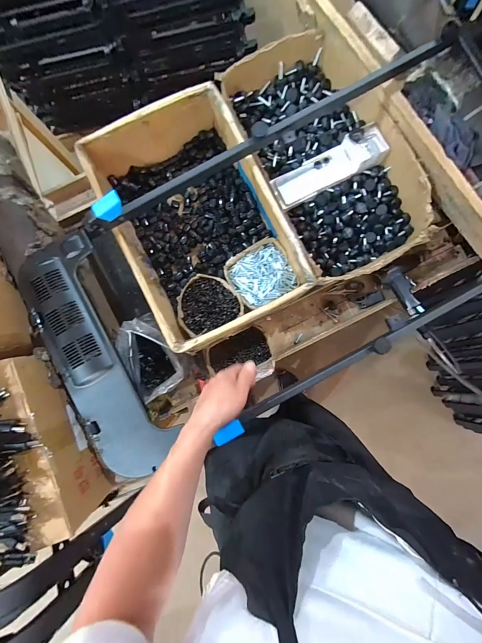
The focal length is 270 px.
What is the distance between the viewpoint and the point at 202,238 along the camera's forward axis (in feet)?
2.468

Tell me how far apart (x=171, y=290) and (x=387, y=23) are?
0.844 metres

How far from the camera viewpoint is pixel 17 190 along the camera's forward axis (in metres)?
0.615

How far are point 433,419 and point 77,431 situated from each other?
65.86 inches

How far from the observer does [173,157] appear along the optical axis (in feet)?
2.455

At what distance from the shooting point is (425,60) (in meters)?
0.611

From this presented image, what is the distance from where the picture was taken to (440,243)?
0.831 meters

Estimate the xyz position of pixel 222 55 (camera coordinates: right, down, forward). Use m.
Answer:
(-0.083, -1.192, 1.207)

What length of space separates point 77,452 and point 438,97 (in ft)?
3.626

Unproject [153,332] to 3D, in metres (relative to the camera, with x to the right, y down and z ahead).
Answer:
(-0.198, 0.025, 0.609)

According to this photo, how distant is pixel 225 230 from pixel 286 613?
724mm

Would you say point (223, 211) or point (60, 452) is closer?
point (60, 452)

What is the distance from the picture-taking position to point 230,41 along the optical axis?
1.166 meters

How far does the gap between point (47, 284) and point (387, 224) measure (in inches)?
31.78

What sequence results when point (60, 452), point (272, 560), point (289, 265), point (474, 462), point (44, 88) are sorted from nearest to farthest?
point (272, 560) → point (60, 452) → point (289, 265) → point (44, 88) → point (474, 462)

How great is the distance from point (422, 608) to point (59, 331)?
0.613m

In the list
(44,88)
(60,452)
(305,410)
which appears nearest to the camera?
(60,452)

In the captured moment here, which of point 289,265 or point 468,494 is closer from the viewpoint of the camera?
point 289,265

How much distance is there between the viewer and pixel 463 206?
0.623m

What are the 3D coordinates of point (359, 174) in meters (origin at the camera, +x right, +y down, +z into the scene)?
(0.315, -0.391, 0.714)

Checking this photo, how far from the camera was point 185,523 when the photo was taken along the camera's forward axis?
1.212ft

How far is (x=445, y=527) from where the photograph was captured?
0.310 meters

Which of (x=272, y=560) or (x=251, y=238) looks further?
(x=251, y=238)
